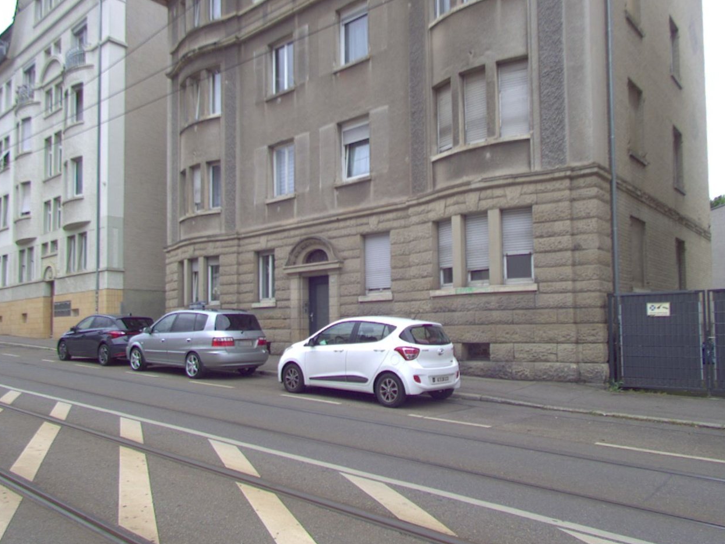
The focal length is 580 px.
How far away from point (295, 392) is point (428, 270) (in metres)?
4.78

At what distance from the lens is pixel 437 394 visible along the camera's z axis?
10.6 metres

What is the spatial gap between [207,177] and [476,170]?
10731 millimetres

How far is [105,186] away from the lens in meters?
25.0

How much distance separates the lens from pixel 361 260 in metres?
15.8

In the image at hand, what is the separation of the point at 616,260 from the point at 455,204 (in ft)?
11.9

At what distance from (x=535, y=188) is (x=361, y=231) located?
5.05m

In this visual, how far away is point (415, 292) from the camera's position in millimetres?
14362

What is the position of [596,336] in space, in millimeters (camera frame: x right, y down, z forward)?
(4643, 1255, 11540)

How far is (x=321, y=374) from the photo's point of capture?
10.6 m

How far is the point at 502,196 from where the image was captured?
498 inches

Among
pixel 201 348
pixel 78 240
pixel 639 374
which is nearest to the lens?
pixel 639 374

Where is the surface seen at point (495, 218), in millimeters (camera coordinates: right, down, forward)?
(2889, -1117, 12728)

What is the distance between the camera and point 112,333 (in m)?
16.1

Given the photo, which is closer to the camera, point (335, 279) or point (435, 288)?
point (435, 288)

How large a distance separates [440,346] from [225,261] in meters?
11.3

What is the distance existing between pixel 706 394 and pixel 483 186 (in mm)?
5934

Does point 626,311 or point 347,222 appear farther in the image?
point 347,222

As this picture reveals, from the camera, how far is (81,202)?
25.8 m

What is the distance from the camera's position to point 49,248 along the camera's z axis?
28265 millimetres

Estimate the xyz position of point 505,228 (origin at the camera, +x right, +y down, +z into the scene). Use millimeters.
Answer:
(3136, -928, 12774)

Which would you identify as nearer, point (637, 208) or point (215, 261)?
point (637, 208)

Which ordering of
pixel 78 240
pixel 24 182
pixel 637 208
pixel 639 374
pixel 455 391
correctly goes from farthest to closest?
pixel 24 182 > pixel 78 240 > pixel 637 208 > pixel 639 374 > pixel 455 391
